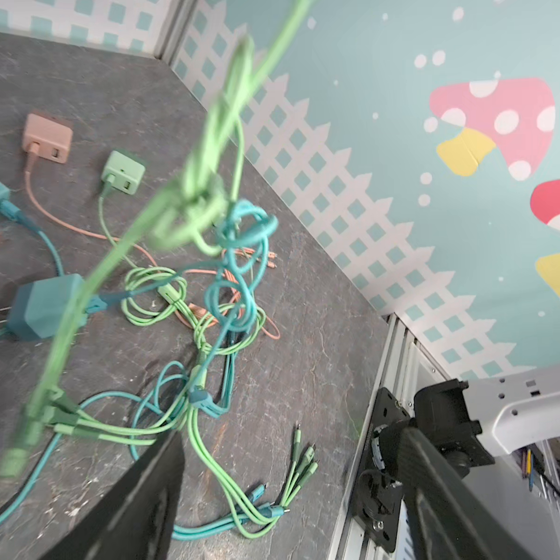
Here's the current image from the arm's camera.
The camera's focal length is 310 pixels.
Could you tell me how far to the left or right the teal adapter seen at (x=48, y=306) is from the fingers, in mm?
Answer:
left: 192
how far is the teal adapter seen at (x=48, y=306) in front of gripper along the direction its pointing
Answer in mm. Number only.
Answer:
155
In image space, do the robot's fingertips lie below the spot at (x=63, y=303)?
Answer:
yes
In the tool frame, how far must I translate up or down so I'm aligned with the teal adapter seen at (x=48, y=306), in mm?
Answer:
down: 51
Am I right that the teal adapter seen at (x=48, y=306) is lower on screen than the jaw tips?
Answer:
no
